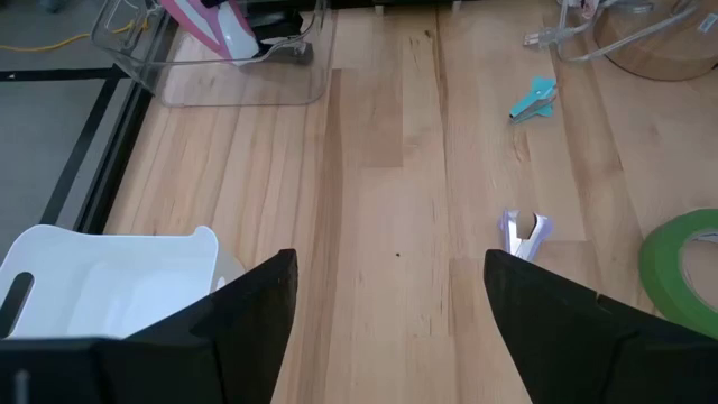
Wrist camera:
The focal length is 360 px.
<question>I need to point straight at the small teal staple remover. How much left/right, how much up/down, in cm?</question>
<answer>You'd go 18.0 cm right and 2.6 cm up.</answer>
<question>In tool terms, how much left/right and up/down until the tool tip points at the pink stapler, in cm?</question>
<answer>That's 16.8 cm left and 10.5 cm up.</answer>
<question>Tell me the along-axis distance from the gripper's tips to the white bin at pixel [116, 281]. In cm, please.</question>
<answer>Approx. 23.3 cm.</answer>
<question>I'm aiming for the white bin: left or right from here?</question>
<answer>Pretty sure it's left.</answer>
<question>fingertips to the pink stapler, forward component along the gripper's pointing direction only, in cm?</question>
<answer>About 33.9 cm along the axis.</answer>
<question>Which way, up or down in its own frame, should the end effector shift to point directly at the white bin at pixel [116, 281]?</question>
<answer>Move down.</answer>
